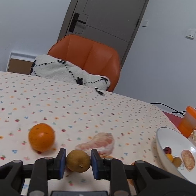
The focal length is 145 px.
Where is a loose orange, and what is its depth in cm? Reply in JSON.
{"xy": [41, 137], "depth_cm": 19.3}
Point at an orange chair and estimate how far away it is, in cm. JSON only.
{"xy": [90, 56], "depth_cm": 88.0}
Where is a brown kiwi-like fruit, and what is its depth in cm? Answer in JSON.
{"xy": [78, 160], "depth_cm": 13.4}
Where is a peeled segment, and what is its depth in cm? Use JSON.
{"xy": [188, 160], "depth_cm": 28.6}
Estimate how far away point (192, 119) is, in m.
0.428
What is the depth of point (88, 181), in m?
0.193
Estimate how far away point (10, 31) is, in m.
1.214
